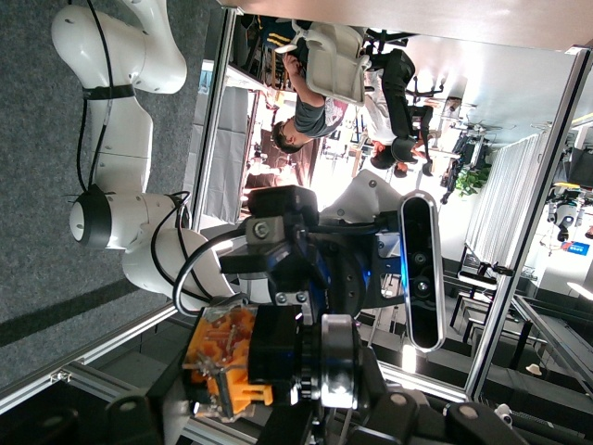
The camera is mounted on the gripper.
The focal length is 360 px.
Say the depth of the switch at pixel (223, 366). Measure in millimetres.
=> 129 millimetres
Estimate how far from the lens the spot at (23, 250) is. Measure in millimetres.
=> 860 millimetres
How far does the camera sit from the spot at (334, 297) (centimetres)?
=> 26.1 centimetres
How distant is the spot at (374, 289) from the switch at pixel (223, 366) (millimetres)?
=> 162 millimetres
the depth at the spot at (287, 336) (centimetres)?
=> 13.7 centimetres
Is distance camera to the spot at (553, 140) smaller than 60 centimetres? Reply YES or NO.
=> NO
